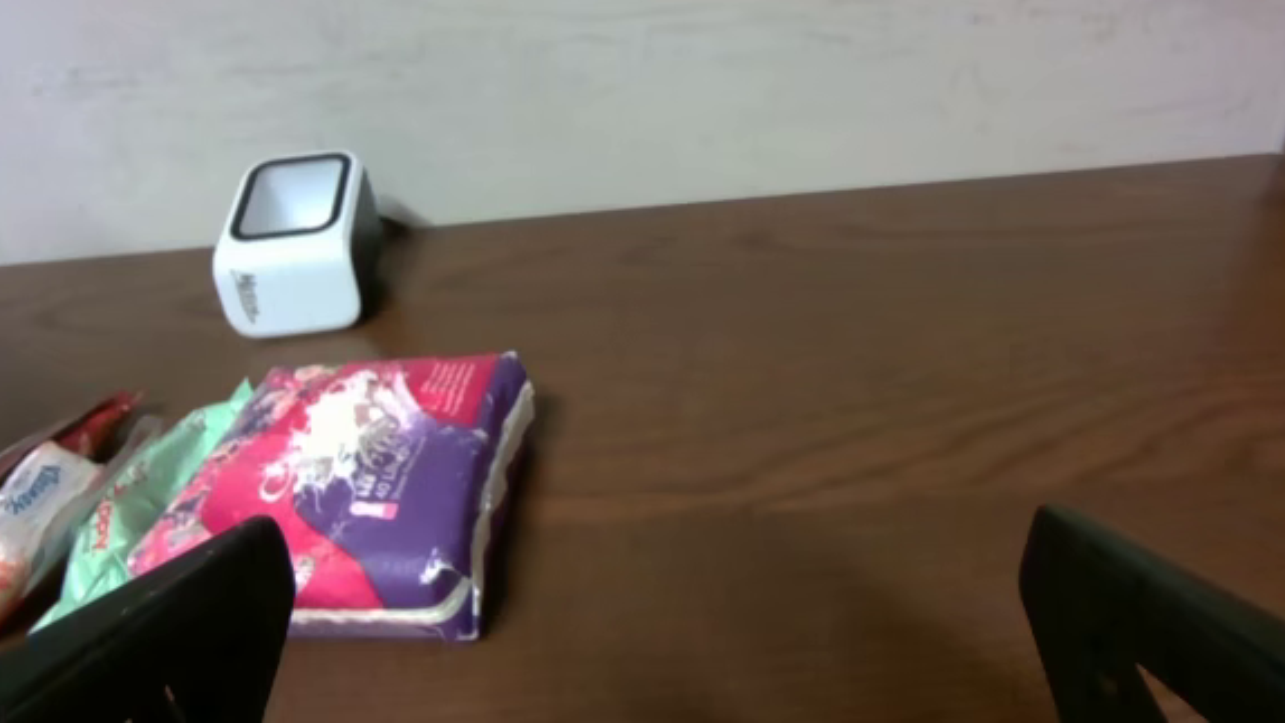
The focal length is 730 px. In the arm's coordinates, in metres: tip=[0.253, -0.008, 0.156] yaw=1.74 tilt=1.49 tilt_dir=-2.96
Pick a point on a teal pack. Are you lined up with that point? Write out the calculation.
Teal pack: pixel (142, 491)
Going straight down, the gripper lands: below the image
Gap right in the image ≈ -0.211 m
Gap up in the image ≈ 0.148 m
Image right, in the arm's axes = (cos(yaw), sin(yaw)) = (cos(1.74), sin(1.74)) = (-0.168, 0.986)
Image up, in the arm's axes = (-sin(yaw), cos(yaw)) = (-0.986, -0.168)
Move = gap right × image right + gap up × image up = -0.211 × (-0.168, 0.986) + 0.148 × (-0.986, -0.168) = (-0.110, -0.233) m
Goal = tip + move = (0.253, -0.008) + (-0.110, -0.233) = (0.143, -0.241) m
Distance to move = √((-0.110)² + (-0.233)²) = 0.258 m
Lined up (within 0.02 m)? 0.258 ≥ 0.02, so no
